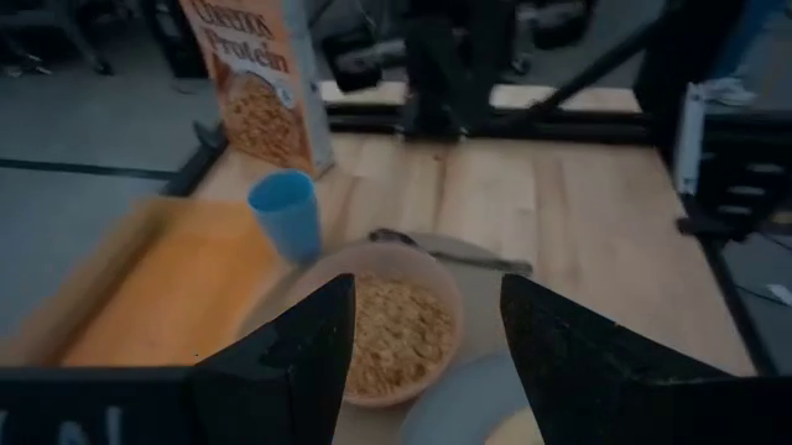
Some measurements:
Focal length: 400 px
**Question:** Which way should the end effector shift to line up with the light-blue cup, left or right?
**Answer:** From what I can see, left.

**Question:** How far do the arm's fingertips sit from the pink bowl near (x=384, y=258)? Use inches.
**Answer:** 13.6 inches away.

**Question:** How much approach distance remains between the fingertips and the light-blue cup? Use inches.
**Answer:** 15.3 inches or so.

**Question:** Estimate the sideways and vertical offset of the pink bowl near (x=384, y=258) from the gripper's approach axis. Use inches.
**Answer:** You'd move 1.1 inches to the left and 5.3 inches down.

